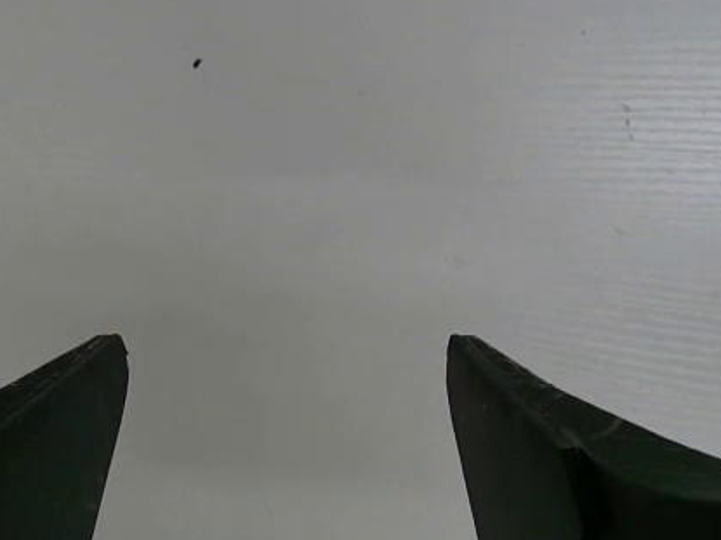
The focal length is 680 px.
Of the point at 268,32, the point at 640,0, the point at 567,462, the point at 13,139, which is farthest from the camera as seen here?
the point at 13,139

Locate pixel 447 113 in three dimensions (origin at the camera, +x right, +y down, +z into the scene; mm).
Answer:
(34, -61, 270)

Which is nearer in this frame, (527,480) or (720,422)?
(527,480)

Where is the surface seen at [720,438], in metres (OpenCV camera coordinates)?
(0.135, 0.064, 0.265)

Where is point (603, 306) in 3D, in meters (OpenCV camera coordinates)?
(0.092, 0.014, 0.267)

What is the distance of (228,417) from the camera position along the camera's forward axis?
0.976 ft

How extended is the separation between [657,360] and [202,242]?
0.620 feet

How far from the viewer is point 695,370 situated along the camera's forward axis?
0.264m

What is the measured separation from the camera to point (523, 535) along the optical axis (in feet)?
0.326

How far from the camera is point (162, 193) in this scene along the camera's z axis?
0.293 metres

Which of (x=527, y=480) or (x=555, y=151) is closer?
(x=527, y=480)

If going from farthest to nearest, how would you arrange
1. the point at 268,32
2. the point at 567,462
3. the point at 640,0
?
the point at 268,32 > the point at 640,0 > the point at 567,462

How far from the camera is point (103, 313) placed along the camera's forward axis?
0.996ft

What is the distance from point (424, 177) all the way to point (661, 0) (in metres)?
0.105

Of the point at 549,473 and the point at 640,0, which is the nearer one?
the point at 549,473

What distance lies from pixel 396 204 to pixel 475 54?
0.212 feet

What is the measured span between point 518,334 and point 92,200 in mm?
194

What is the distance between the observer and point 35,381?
4.31 inches

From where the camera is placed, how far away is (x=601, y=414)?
0.100 metres

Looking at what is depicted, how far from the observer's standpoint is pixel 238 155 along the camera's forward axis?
0.938 feet

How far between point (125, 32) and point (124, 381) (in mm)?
198

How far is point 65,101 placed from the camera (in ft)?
0.976

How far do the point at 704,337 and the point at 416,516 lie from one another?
13.3 centimetres
